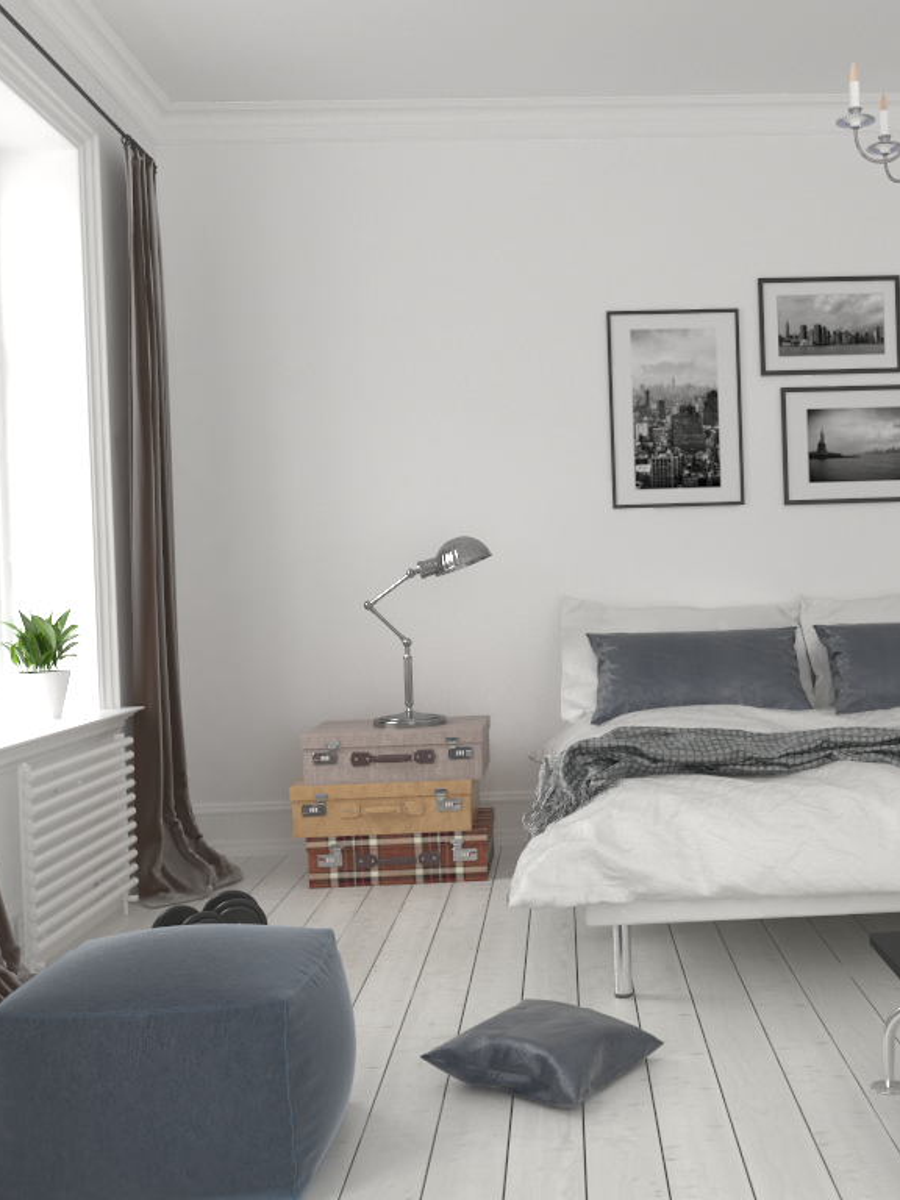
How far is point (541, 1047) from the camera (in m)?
2.931
